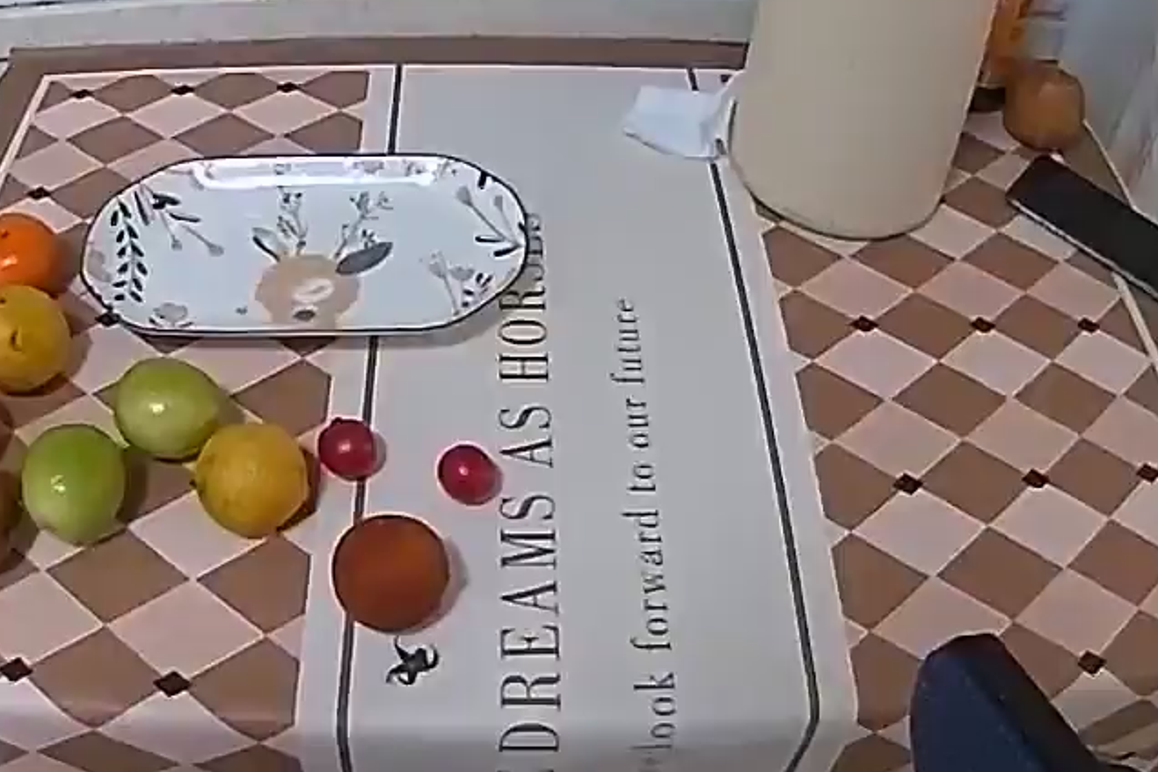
- the yellow citrus fruit at (253,477) width across (cm): 5.7
- est. distance the cream utensil holder at (862,66) to the oval floral plate at (315,239) (cm): 35.2
- length (the oval floral plate) (cm): 27.6
- sensor-to-yellow citrus fruit at (253,477) distance (cm): 54.4
